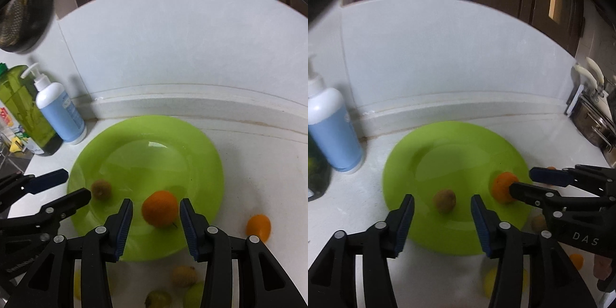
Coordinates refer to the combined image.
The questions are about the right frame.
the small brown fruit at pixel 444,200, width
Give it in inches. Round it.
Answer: 1
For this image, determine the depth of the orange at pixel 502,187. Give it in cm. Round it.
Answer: 17
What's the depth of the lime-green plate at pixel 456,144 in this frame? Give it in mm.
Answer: 245
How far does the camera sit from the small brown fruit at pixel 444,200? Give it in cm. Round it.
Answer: 16
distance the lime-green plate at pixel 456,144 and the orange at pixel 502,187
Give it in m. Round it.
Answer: 0.11
